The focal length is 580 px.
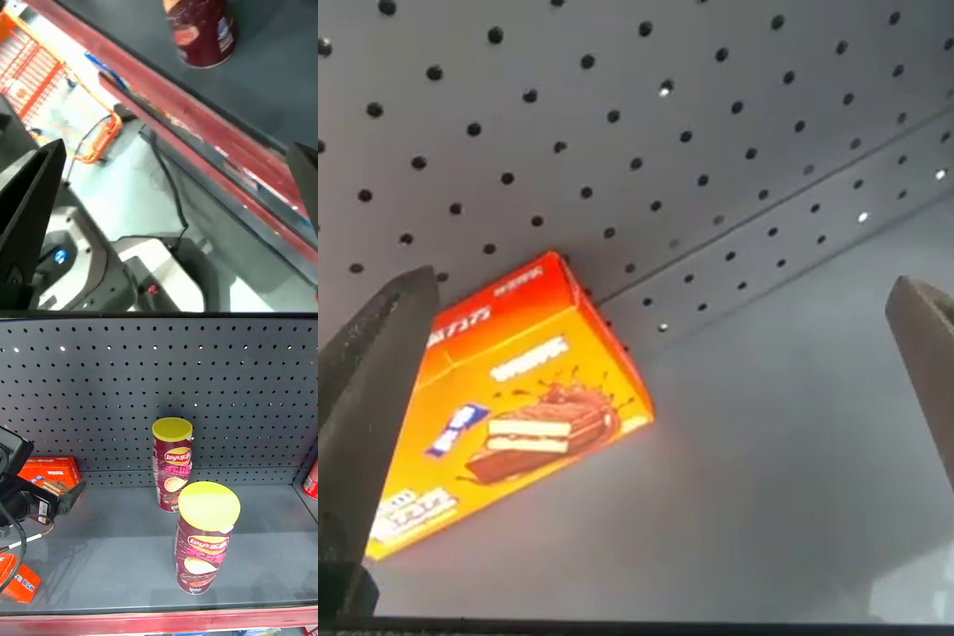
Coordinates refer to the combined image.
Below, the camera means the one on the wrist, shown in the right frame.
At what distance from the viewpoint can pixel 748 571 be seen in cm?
23.7

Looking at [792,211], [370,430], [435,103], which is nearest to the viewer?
[370,430]

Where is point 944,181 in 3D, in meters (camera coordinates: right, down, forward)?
(0.172, -0.077, 0.334)

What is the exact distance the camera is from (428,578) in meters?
0.293

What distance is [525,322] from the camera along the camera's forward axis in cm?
24.8

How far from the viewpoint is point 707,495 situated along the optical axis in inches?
10.49

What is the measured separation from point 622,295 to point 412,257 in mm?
110

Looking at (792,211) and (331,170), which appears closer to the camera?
(331,170)

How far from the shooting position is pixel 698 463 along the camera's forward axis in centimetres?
28.0

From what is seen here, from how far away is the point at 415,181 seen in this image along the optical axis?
9.71 inches

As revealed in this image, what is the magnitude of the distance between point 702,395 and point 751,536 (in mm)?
81

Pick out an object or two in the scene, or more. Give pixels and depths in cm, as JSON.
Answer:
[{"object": "orange box", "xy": [502, 398], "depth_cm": 26.7}]

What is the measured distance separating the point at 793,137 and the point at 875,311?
0.323ft

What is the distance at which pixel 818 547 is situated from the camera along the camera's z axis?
23.3 cm

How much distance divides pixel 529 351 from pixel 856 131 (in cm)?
19.5

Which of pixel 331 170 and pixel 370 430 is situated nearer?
pixel 370 430

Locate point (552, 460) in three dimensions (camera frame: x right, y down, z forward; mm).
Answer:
(-45, 75, 307)

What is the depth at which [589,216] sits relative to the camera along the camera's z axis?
11.11 inches
